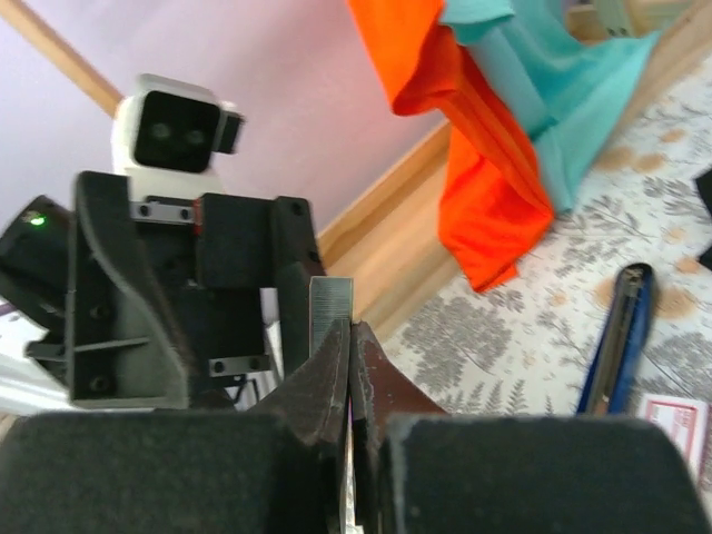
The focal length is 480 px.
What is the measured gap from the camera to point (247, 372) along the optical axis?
243 mm

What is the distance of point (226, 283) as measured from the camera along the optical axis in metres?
0.243

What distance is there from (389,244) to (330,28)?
29.4 centimetres

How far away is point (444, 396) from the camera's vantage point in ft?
1.463

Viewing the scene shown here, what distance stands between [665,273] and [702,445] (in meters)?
0.149

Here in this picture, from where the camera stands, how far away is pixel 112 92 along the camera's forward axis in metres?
0.472

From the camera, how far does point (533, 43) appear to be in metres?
0.536

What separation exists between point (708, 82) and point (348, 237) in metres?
0.464

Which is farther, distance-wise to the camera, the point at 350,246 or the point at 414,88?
the point at 350,246

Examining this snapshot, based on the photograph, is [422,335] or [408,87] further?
[422,335]

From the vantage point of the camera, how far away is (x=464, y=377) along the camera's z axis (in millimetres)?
445

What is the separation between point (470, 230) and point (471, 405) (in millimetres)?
182

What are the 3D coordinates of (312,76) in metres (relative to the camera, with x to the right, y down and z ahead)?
(-0.059, -0.257, 0.649)

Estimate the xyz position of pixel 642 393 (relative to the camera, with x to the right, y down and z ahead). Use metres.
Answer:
(0.203, 0.089, 0.338)

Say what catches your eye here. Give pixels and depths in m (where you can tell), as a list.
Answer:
- white-and-red box [675,428]
- short grey staple strip [330,309]: 0.142 m

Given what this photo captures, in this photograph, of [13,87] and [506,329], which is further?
[13,87]

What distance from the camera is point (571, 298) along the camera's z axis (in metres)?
0.429

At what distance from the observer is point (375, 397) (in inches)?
3.37
